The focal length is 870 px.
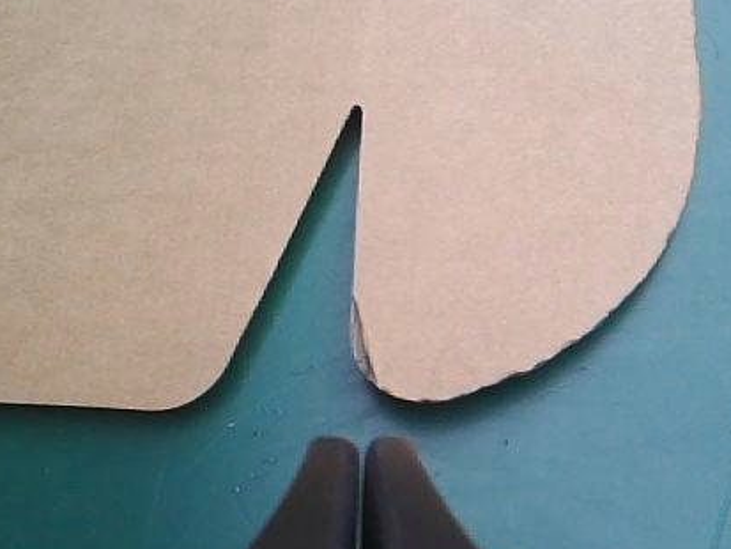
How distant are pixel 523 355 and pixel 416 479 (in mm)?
128

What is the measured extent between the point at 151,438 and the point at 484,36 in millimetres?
153

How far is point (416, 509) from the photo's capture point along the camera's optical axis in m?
0.097

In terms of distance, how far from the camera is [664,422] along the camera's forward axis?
0.220 meters

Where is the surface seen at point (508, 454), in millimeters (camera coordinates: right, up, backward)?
(36, -45, -221)

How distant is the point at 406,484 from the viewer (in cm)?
10.3

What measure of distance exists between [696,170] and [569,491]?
9.8 centimetres

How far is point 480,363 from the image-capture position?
0.228 meters

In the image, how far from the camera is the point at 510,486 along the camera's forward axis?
0.218 metres

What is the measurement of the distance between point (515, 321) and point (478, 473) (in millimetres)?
41

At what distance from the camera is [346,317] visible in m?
0.239

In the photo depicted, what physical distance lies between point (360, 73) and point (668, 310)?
0.114 meters

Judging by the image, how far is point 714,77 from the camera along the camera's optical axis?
0.849ft

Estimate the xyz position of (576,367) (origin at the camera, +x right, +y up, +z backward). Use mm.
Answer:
(54, -24, -228)

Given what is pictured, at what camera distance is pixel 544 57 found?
0.262m

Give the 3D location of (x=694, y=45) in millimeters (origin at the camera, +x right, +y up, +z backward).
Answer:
(97, 68, -262)

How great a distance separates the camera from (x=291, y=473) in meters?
0.223

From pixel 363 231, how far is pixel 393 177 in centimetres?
1.9
